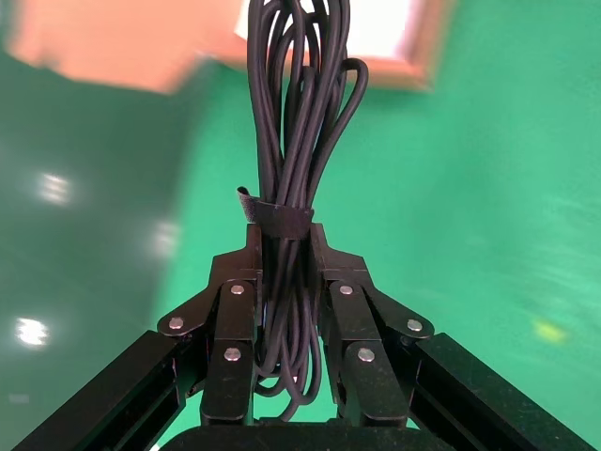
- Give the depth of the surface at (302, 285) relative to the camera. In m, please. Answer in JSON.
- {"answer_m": 0.153}
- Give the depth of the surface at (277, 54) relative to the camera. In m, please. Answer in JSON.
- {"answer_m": 0.142}
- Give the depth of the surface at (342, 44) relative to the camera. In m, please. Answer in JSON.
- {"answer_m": 0.135}
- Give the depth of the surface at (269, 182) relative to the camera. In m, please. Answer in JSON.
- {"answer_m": 0.147}
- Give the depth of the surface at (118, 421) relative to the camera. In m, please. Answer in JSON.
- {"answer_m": 0.081}
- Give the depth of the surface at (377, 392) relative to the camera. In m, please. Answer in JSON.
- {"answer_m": 0.085}
